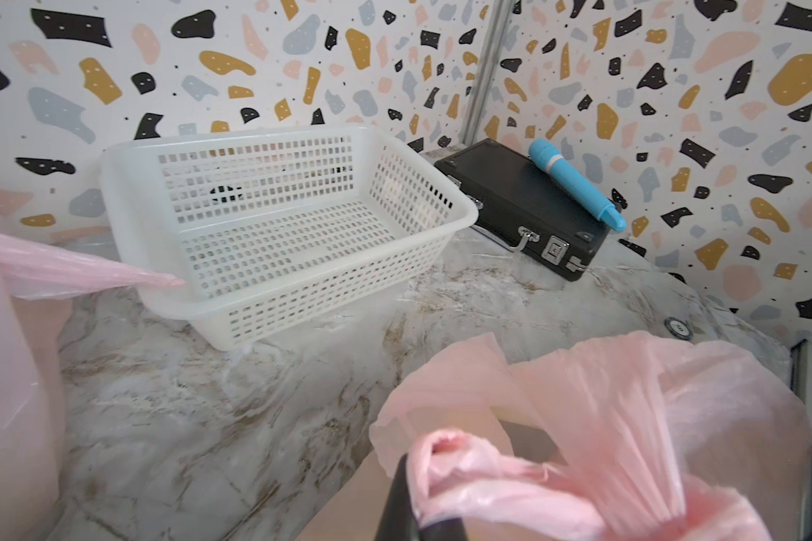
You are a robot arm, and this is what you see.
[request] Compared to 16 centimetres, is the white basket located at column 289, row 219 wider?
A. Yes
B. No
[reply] A
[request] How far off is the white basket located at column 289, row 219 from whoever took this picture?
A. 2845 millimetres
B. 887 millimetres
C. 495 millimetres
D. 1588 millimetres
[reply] C
